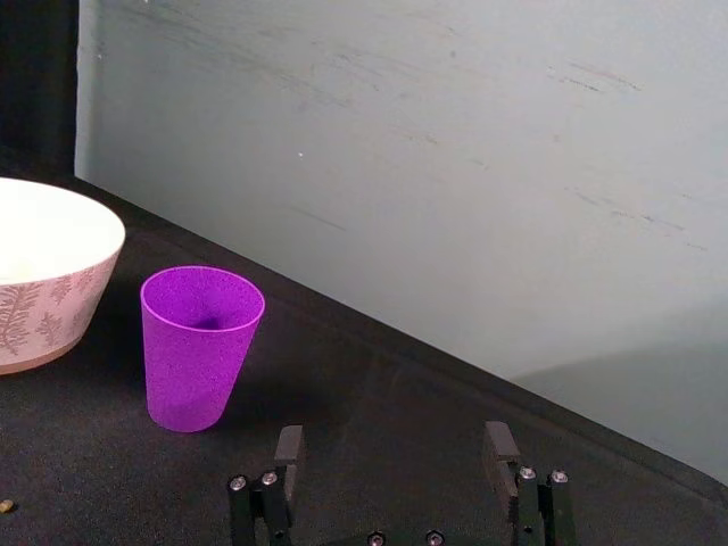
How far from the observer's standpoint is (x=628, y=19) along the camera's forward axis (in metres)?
0.536

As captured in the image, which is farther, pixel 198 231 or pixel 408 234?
pixel 198 231

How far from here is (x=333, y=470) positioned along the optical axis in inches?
11.04

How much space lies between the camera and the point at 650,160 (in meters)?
0.581

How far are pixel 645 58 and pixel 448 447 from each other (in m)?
0.530

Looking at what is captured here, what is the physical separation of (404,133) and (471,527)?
53.6 cm

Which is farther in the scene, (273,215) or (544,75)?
(273,215)

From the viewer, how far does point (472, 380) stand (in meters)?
0.404

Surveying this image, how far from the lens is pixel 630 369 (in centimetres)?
69.1

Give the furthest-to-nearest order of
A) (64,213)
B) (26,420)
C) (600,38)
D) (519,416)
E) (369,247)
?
(369,247)
(600,38)
(519,416)
(64,213)
(26,420)

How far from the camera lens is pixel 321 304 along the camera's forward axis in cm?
43.5

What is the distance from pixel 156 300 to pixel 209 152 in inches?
23.73

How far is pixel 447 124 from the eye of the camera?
2.109ft

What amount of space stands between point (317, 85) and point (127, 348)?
1.687 feet

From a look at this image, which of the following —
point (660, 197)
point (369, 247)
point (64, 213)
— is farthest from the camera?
point (369, 247)

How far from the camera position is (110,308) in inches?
13.28

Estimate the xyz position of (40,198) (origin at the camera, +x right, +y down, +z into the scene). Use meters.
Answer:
(-0.223, -0.052, 0.306)

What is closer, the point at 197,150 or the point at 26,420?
the point at 26,420

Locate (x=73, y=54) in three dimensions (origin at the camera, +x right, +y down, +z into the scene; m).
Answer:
(-0.488, -0.370, 0.747)

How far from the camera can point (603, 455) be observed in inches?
15.06

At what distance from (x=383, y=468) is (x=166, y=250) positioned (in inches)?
11.16

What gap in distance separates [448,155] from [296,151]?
0.807ft

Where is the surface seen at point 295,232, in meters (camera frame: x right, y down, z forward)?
(-0.118, -0.071, 0.781)
